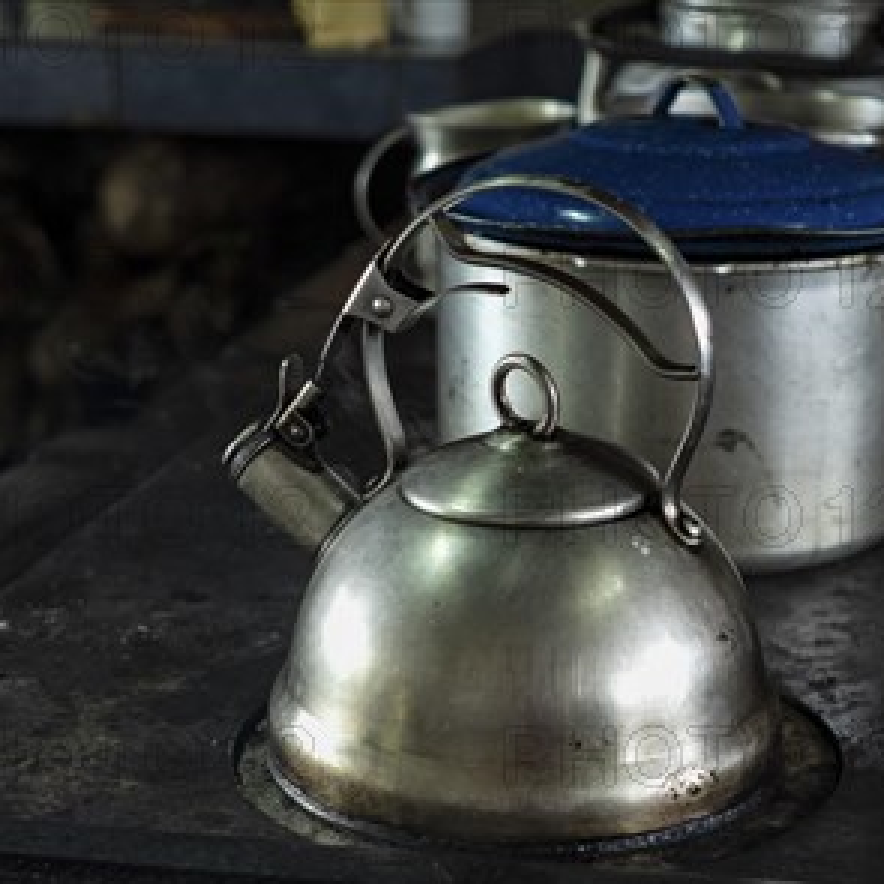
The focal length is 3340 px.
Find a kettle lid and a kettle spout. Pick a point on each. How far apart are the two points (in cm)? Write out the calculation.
Kettle lid: at (525, 468), depth ~ 135.4 cm
Kettle spout: at (292, 468), depth ~ 144.5 cm
Offset across the image ~ 10.0 cm
Depth offset = 144.5 - 135.4 = 9.1 cm
Distance = sqrt(offset across the image**2 + depth offset**2) = sqrt(10.0**2 + 9.1**2) = 13.5 cm
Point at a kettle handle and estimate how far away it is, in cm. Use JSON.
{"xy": [588, 301], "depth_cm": 137.2}
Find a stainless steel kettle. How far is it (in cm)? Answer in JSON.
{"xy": [507, 606], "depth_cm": 131.9}
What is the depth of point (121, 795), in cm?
140.6
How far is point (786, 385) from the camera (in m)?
1.626
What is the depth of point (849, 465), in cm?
166.8
